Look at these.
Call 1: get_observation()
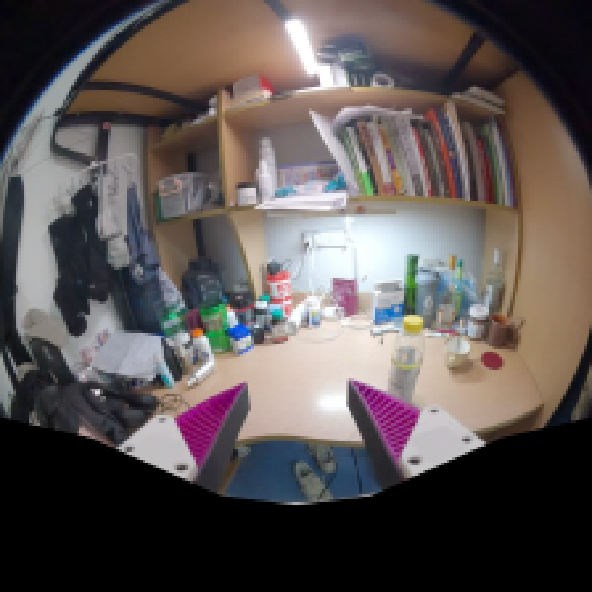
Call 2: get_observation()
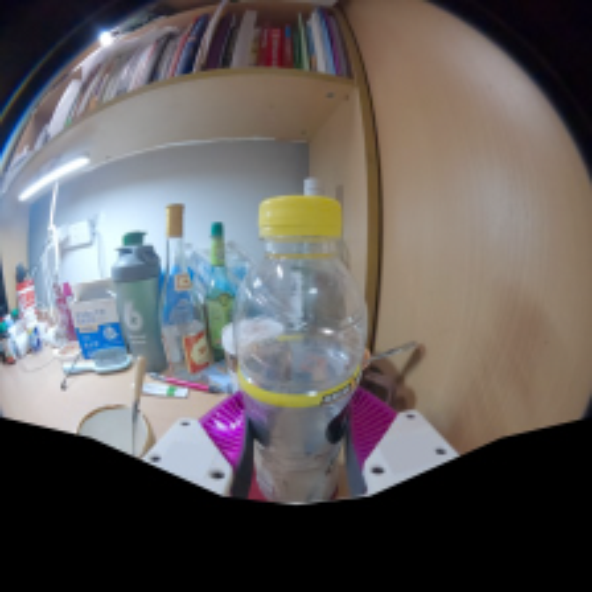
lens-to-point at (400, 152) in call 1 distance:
22 in
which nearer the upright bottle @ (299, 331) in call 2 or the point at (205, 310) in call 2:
the upright bottle @ (299, 331) in call 2
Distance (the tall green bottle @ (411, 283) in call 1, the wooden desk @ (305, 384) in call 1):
22 in
